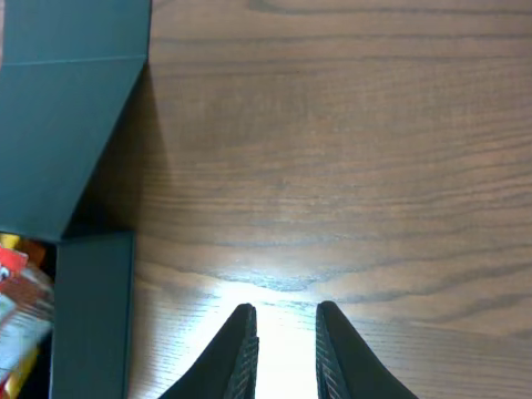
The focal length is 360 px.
Prompt: Does the right half of the photo contain less or more of the lid at [12, 167] than the left half?
Response: less

Prompt: If you stood in front of the camera facing into its lens, which hand would be on the side of the lid at [12, 167]: right or left?
Response: right

